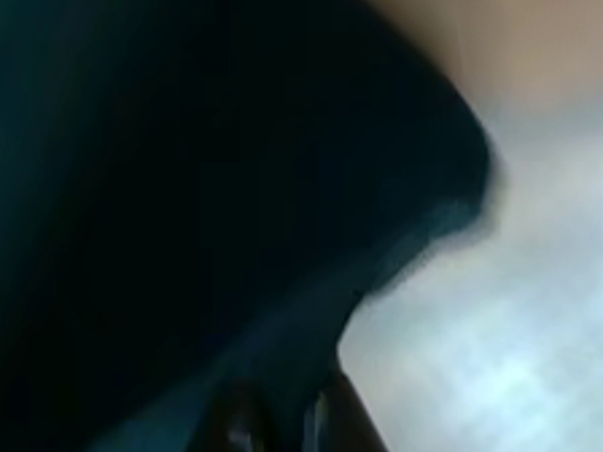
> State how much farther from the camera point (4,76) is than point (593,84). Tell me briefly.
About 4.1 cm further away.
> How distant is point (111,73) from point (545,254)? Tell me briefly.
About 14.6 cm.
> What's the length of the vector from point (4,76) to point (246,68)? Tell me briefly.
I'd say 8.6 cm.
